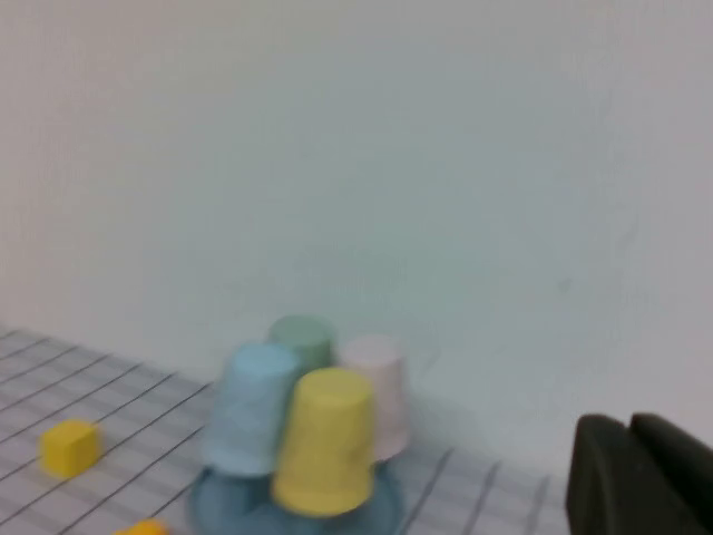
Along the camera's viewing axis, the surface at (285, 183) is 67.7 centimeters out.
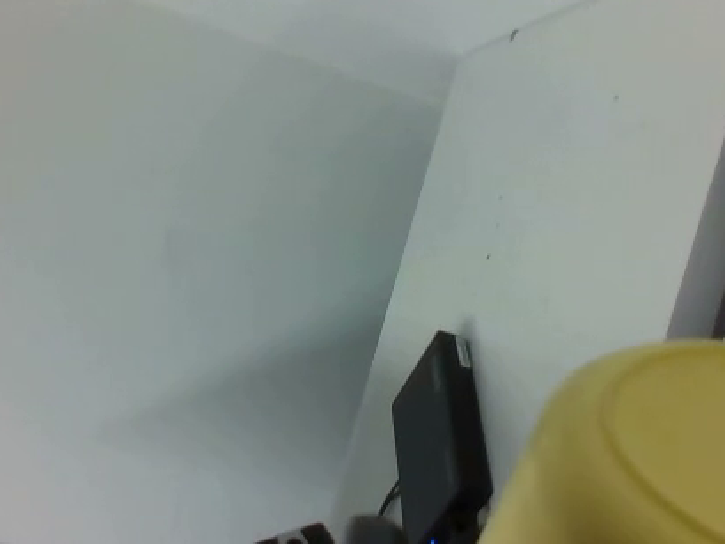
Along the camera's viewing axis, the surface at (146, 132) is 135.5 centimeters out.
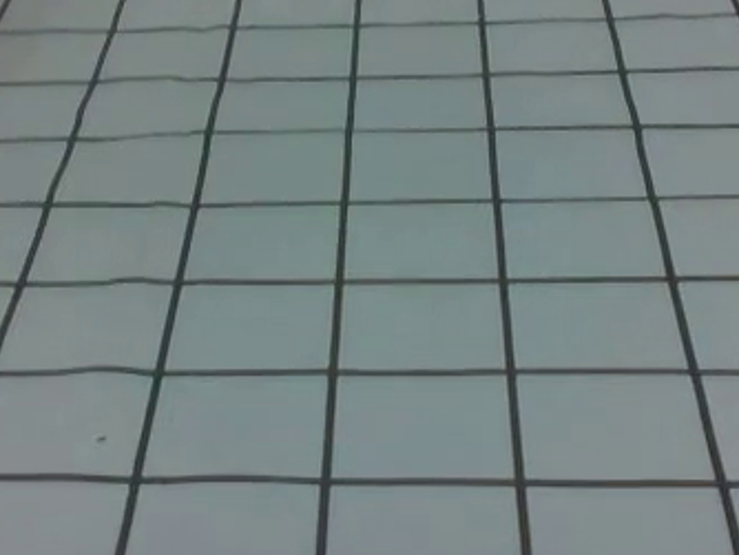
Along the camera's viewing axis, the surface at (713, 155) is 42.0 centimeters out.
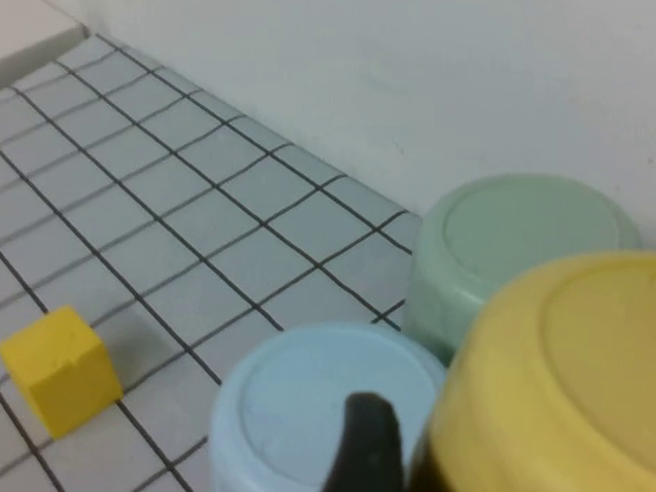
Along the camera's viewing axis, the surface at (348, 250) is 45.0 centimeters out.
